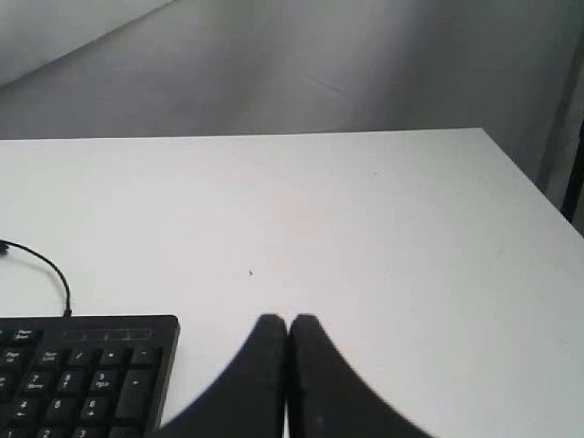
Query: Compute the lateral displacement of the keyboard at (50, 407) from the center of the fingertips.
Result: Compared with the fingertips, the keyboard at (50, 407) sits off to the side by 0.130 m to the left.
Query: After going 0.08 m forward, am I still short of the keyboard at (50, 407)? (Y/N)
Result: Y.
Query: Homework: given the wrist camera view, must the robot's hand move up or down to point directly at the keyboard at (50, 407)?
Result: Seen from the hand camera, aiming at the keyboard at (50, 407) calls for a shift down.
